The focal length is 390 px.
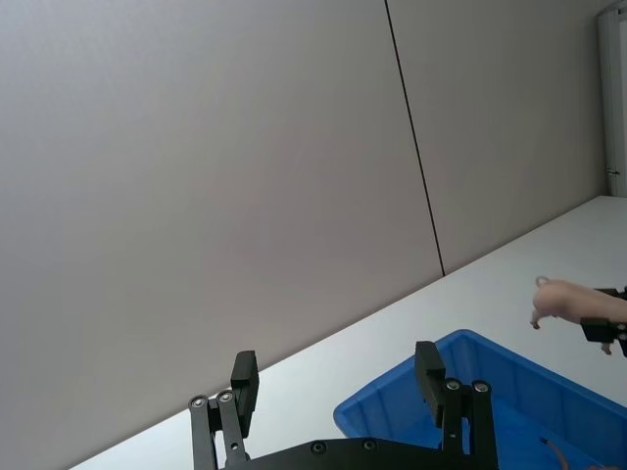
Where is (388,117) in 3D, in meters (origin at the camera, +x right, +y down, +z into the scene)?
(0.112, -0.170, 0.589)

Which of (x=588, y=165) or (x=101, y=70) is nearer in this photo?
(x=101, y=70)

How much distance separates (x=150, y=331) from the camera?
1.657ft

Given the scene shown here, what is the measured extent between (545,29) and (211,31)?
574 millimetres

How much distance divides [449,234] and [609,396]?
0.339 metres

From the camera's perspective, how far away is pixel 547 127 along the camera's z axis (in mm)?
711

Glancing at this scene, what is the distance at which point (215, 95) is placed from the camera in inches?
19.30

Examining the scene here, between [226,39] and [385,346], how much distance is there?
460 mm

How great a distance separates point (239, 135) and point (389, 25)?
0.913ft

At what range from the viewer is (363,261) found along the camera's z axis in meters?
0.615

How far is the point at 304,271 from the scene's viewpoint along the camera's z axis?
57.8cm

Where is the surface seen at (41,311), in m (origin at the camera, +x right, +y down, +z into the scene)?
(-0.324, 0.098, 0.453)

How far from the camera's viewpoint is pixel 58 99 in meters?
0.428

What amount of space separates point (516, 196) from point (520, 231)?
0.235 ft

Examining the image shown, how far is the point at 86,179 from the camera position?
45.1 cm

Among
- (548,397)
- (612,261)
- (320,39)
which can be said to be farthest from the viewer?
(612,261)

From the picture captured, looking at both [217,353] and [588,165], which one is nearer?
[217,353]

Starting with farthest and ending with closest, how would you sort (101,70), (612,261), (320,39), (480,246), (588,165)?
(588,165)
(480,246)
(612,261)
(320,39)
(101,70)

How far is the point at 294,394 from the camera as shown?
0.504 metres

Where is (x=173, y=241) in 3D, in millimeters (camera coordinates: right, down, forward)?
(-183, 16, 499)

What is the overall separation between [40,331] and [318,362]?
0.353 metres

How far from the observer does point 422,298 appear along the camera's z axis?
635 millimetres

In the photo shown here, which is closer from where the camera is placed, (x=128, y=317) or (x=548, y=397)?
(x=548, y=397)
